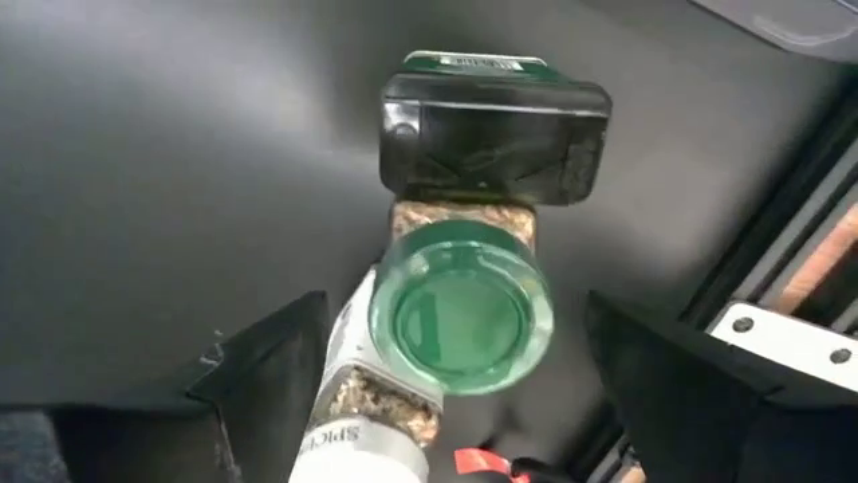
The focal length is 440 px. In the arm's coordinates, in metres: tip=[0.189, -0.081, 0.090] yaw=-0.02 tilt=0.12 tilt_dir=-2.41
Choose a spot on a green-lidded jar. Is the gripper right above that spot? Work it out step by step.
Green-lidded jar: at (463, 311)
Going straight down, the gripper lands at: (468, 312)
Gap right in the image ~ -0.002 m
Gap up in the image ~ 0.005 m
Image right, in the arm's axes = (cos(yaw), sin(yaw)) = (cos(-0.02), sin(-0.02)) = (1.000, -0.020)
Image up, in the arm's axes = (-sin(yaw), cos(yaw)) = (0.020, 1.000)
Move = gap right * image right + gap up * image up = -0.002 * (1.000, -0.020) + 0.005 * (0.020, 1.000) = (-0.002, 0.005) m
Goal = tip + move = (0.189, -0.081) + (-0.002, 0.005) = (0.187, -0.076) m
Length of the move = sqrt((-0.002)**2 + 0.005**2) = 0.005 m
Lined up (within 0.02 m)? 0.005 < 0.02, so yes
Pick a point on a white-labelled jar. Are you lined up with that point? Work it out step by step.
White-labelled jar: at (369, 423)
Going straight down, the gripper lands at: (468, 312)
Gap right in the image ~ -0.030 m
Gap up in the image ~ -0.050 m
Image right, in the arm's axes = (cos(yaw), sin(yaw)) = (cos(-0.02), sin(-0.02)) = (1.000, -0.020)
Image up, in the arm's axes = (-sin(yaw), cos(yaw)) = (0.020, 1.000)
Move = gap right * image right + gap up * image up = -0.030 * (1.000, -0.020) + (-0.050) * (0.020, 1.000) = (-0.031, -0.049) m
Goal = tip + move = (0.189, -0.081) + (-0.031, -0.049) = (0.158, -0.130) m
Length of the move = sqrt((-0.031)**2 + (-0.049)**2) = 0.058 m
Lined up (within 0.02 m)? 0.058 >= 0.02, so no
